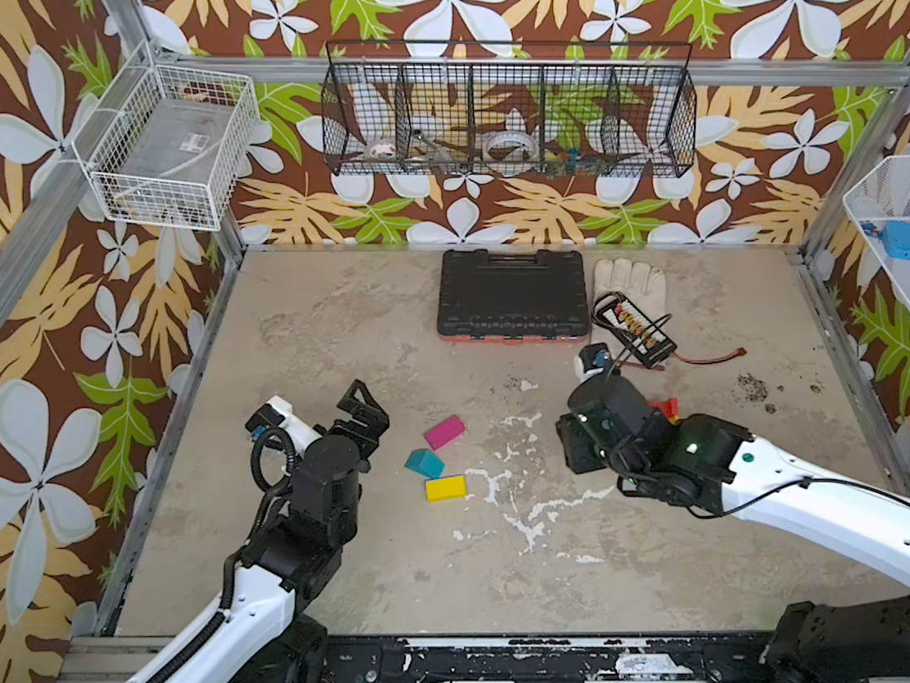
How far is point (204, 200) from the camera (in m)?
0.789
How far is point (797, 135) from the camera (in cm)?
106.7
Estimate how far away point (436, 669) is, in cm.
76.4
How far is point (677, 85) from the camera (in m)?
0.947
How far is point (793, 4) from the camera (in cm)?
88.7
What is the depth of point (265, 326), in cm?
111.0
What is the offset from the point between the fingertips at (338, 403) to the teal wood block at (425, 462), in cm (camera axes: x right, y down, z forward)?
10.9, 10.3, 8.8
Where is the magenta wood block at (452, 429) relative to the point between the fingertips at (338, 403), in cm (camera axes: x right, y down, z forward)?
14.6, 6.4, 14.3
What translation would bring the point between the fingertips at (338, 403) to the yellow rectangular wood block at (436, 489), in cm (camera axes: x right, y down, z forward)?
12.7, 14.2, 8.1
